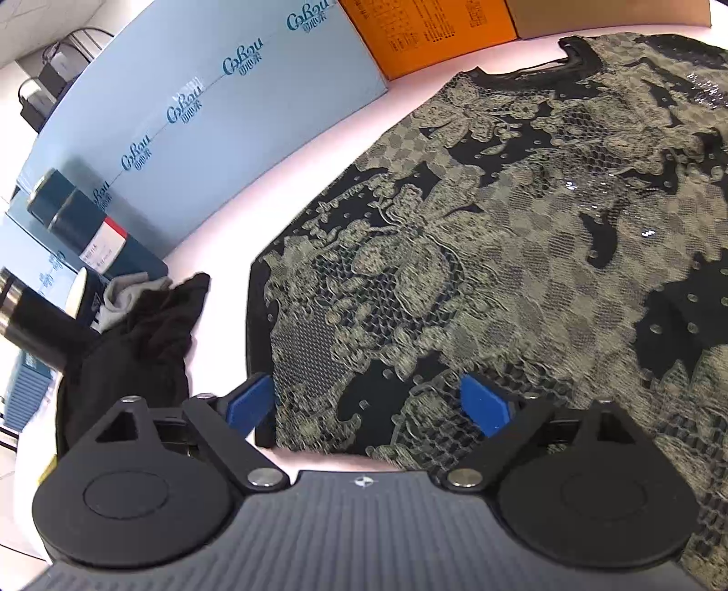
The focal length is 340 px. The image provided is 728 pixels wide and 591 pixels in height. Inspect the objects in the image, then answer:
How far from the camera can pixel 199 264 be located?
0.37 metres

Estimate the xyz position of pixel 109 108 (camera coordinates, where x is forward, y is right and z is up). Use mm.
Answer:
(257, -301, 227)

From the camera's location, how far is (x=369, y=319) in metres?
0.21

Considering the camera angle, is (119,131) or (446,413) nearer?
(446,413)

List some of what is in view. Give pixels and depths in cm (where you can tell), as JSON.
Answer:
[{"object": "orange board", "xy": [422, 32], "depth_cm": 34.1}, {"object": "black cylinder", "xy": [27, 309]}, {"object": "blue board", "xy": [218, 105], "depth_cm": 31.4}, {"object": "dark box", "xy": [91, 232], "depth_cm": 29.2}]

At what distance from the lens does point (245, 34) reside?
258mm

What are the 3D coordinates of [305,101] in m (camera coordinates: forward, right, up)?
(0.347, -0.073, 0.240)

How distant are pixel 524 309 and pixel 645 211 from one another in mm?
108

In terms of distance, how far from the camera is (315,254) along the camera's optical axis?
0.27m

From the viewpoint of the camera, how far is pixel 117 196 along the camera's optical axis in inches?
13.35

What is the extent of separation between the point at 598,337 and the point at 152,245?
1.653 feet

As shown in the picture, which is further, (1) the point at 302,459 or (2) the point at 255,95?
(2) the point at 255,95

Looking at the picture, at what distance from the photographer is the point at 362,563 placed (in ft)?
0.13

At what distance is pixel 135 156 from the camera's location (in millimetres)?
316

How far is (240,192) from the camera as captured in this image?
1.352ft

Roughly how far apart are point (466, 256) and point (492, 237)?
0.02m

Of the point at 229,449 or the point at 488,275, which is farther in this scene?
the point at 488,275

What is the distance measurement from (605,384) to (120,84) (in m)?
0.49
